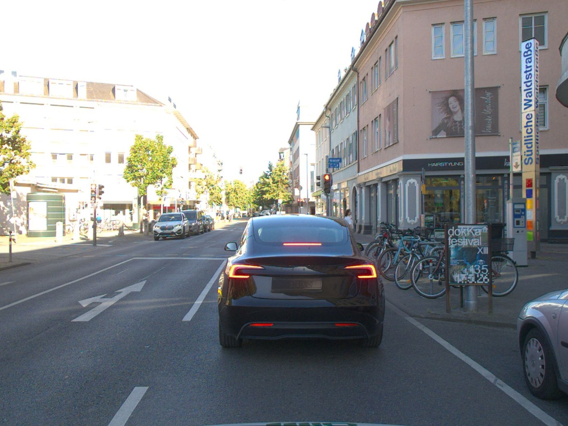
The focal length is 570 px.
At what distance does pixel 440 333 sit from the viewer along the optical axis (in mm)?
7166

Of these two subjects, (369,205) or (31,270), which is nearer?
(31,270)

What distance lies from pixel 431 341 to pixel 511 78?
22.2 m

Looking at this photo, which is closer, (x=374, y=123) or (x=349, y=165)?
(x=374, y=123)

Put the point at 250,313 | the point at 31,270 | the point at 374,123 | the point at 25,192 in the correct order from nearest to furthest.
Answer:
1. the point at 250,313
2. the point at 31,270
3. the point at 374,123
4. the point at 25,192

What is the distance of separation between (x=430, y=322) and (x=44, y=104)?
79225 millimetres

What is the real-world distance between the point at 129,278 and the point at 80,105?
7242 cm

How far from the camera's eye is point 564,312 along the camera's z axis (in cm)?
452

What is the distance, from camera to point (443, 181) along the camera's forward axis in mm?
31883

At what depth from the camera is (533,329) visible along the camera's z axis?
5.09m

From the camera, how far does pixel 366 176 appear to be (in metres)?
36.7

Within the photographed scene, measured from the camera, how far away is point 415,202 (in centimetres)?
2718

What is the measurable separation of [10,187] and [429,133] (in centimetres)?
2395

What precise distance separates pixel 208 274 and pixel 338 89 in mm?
35416

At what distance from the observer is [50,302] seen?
9980mm

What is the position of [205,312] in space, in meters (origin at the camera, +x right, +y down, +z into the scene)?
(-1.19, 1.44, 8.68)

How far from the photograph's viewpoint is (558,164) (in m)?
25.2

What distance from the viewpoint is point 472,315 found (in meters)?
8.23

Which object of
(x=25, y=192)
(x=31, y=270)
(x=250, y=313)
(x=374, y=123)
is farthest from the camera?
(x=25, y=192)

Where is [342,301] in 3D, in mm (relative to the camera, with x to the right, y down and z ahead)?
(577, 836, 5660)

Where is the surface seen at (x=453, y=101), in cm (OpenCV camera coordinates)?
(789, -496, 2673)

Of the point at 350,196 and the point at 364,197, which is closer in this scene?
the point at 364,197

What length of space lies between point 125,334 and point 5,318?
256 centimetres
